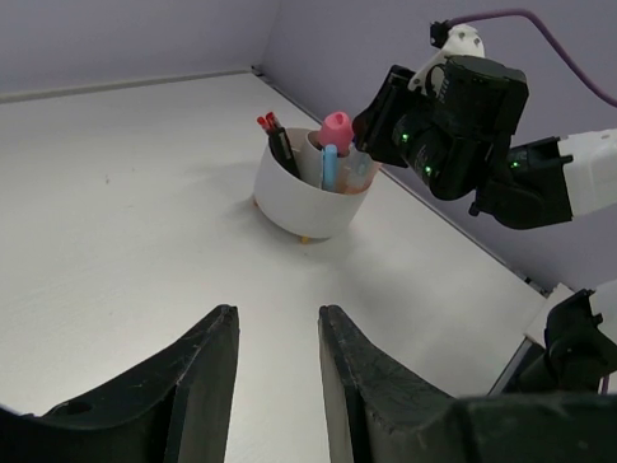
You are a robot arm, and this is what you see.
What is the distance between the camera and pixel (314, 42)? Tell me briefly. -> 989 mm or so.
Which has the larger distance to the camera, pixel (14, 51) or pixel (485, 46)? Tell me briefly. -> Pixel (485, 46) is the farther one.
Tell me which of pixel (233, 372) and pixel (256, 84) is more distant from the lens. Tell me briefly. -> I'd go with pixel (256, 84).
Is pixel (80, 47) set back farther from the camera than pixel (237, 70)? -> no
Now find how far pixel (14, 51) is from pixel (80, 47). Tell me briefly. -> 98 mm or so.
